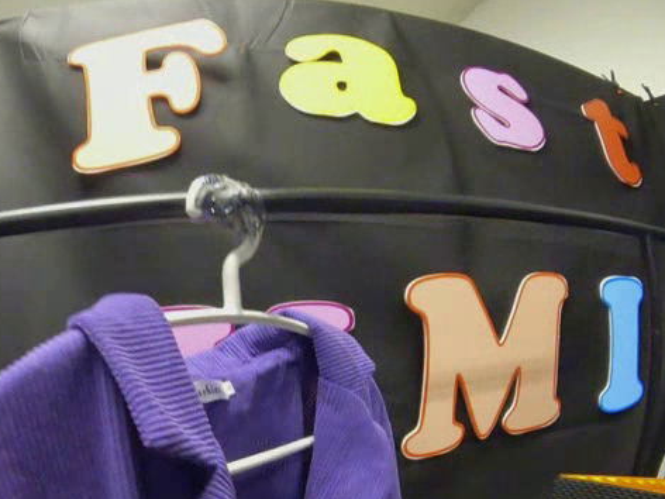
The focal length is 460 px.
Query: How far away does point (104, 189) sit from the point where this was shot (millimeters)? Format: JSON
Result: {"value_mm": 575}
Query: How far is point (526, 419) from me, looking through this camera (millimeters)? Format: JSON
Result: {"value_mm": 628}
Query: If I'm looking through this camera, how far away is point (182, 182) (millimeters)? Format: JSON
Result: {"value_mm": 599}
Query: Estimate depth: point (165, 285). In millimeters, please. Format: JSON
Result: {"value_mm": 558}
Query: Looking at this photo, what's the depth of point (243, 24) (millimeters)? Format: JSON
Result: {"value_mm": 709}
